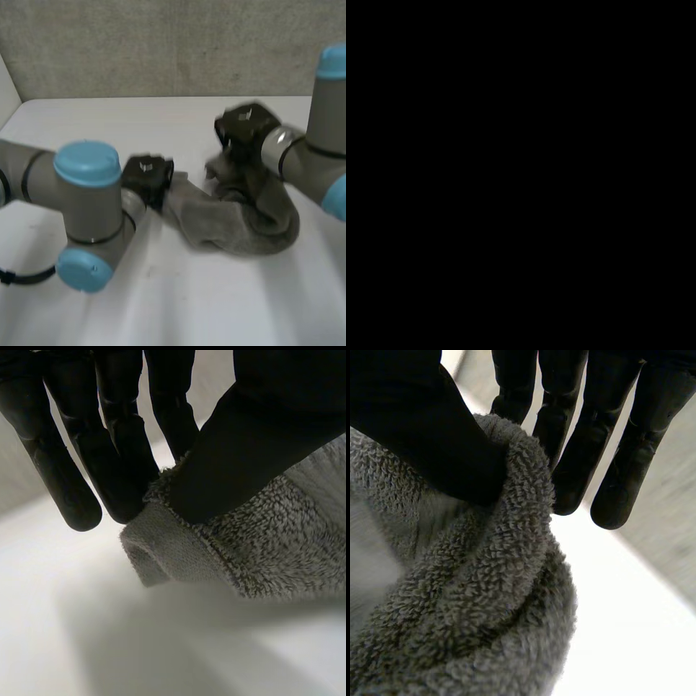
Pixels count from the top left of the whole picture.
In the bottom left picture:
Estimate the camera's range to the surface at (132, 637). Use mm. 260 mm
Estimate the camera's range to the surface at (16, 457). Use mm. 554 mm
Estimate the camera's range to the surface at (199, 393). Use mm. 744 mm
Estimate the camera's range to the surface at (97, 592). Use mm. 315 mm
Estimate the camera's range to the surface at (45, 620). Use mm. 294 mm
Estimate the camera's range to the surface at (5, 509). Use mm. 547 mm
